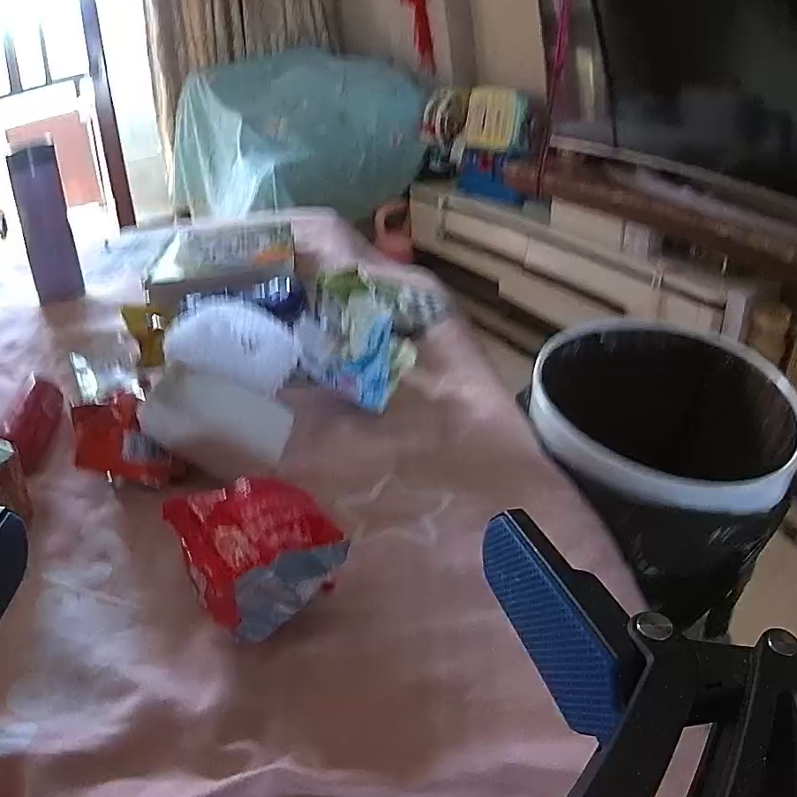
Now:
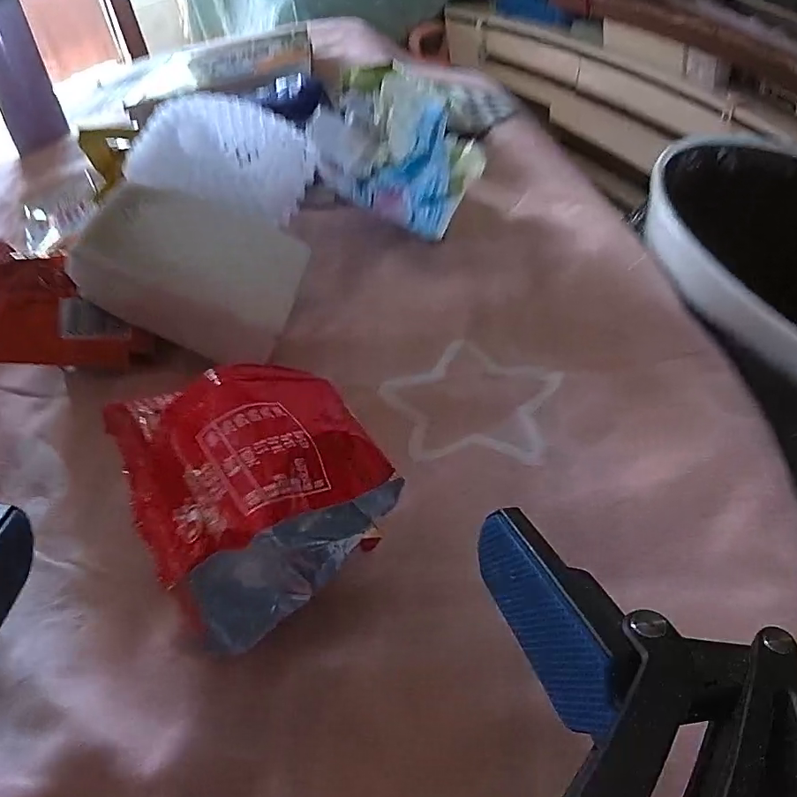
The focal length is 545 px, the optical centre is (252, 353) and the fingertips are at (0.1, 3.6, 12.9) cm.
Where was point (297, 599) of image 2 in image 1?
[288, 612]
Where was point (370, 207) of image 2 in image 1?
[334, 389]
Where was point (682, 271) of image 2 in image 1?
[546, 429]
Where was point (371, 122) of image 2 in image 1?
[339, 327]
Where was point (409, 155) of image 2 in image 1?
[362, 354]
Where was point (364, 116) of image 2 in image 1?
[334, 321]
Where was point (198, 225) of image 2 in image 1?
[222, 393]
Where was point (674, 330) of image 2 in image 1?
[534, 466]
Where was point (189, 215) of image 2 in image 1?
[216, 386]
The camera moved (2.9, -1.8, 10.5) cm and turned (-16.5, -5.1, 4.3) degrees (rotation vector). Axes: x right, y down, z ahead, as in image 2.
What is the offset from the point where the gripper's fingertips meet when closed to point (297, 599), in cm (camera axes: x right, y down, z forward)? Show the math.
In image 1: (288, 612)
Lens distortion: large, but it has little effect on this depth
Without the rotation = (288, 612) rotated by (16.5, 5.1, -4.3) degrees = (345, 435)
Disparity in y = 435 − 599 = -164 px
Pixels from centre = 435 − 353 = 82 px
Depth = (focal length × move down − pixels from centre × move ahead) / disparity = (545 × (-1.8) − 82 × 10.5) / (-164) = (-981 − 861) / (-164) = -1842 / (-164) = 11.2 cm
Right of the camera ≈ 1.0 cm
Down from the camera ≈ 5.5 cm
From the fingertips = (right, down, depth) − fingertips = (1.0, 5.5, 11.2) − (0.1, 3.6, 12.9) = (0.9, 1.9, -1.7) cm
Between the fingers? maybe
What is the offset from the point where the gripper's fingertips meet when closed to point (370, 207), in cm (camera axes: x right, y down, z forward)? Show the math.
In image 1: (334, 389)
Lens distortion: too large to triangulate
Depth by eye ≈ 22.4 cm
Right of the camera ≈ 5.0 cm
Down from the camera ≈ -6.2 cm
From the fingertips = (right, down, depth) − fingertips = (5.0, -6.2, 22.4) − (0.1, 3.6, 12.9) = (4.9, -9.8, 9.5) cm
Between the fingers? no
